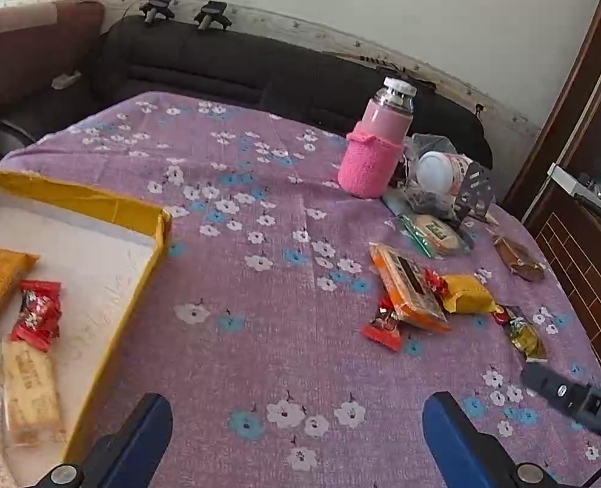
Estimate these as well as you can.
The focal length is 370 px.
<question>Depth reading at the yellow-rimmed box seen at (x=109, y=200)?
[A] 232 centimeters [B] 31 centimeters [C] 119 centimeters [D] 61 centimeters</question>
<answer>[B]</answer>
<question>i need the depth for the dark sofa seen at (x=254, y=63)
[A] 206 centimeters [B] 143 centimeters [C] 297 centimeters</question>
<answer>[B]</answer>
<question>Is point (x=345, y=23) nearer the camera than point (x=594, y=220), or is it the reverse?
[A] point (x=594, y=220) [B] point (x=345, y=23)</question>
<answer>[A]</answer>
